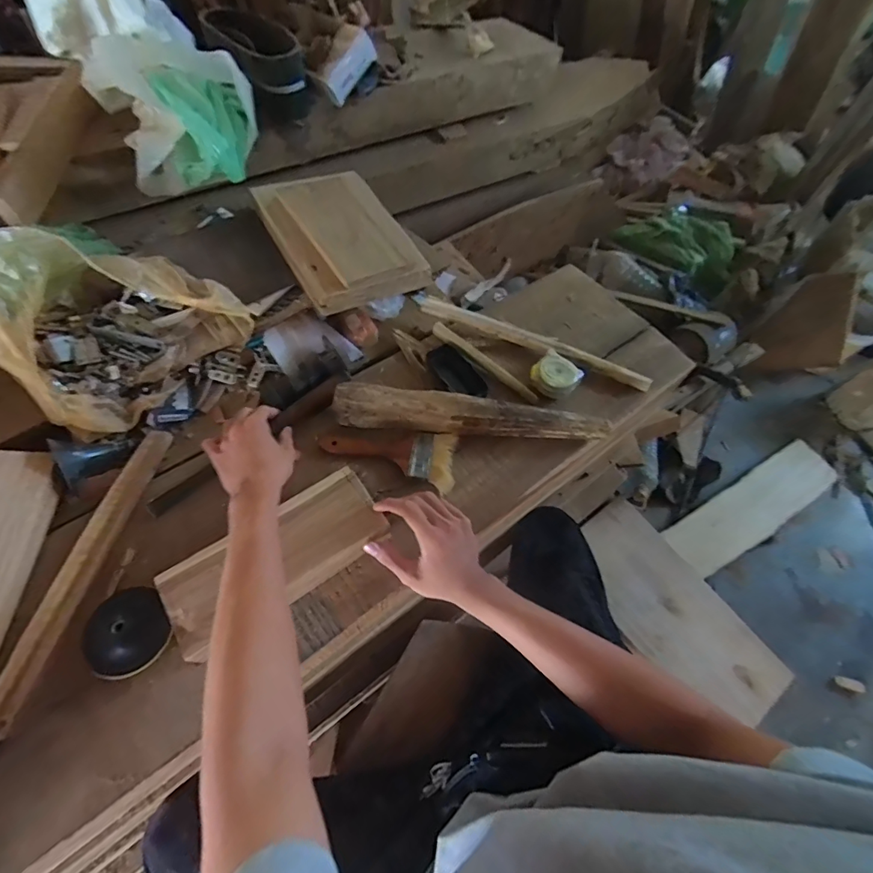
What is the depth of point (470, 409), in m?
0.583
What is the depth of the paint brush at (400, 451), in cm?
58.4
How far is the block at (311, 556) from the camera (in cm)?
48.1
